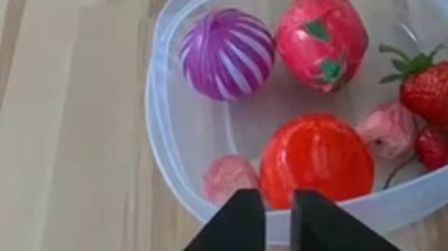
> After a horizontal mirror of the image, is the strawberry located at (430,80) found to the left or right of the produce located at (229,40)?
Left.
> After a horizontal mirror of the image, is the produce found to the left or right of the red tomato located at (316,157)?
Right.
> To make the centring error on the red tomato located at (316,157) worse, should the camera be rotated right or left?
Left.
